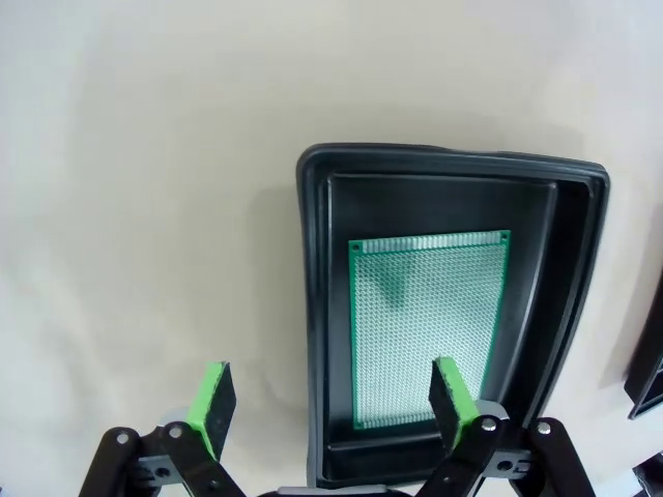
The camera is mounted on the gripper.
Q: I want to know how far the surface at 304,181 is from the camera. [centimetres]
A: ~12.1 cm
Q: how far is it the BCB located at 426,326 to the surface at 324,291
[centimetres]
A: ~7.3 cm
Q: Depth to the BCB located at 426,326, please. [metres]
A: ~0.185 m
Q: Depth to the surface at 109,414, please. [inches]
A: ~7.5 in
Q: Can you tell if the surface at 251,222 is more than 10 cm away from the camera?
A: yes
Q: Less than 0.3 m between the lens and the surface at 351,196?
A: yes
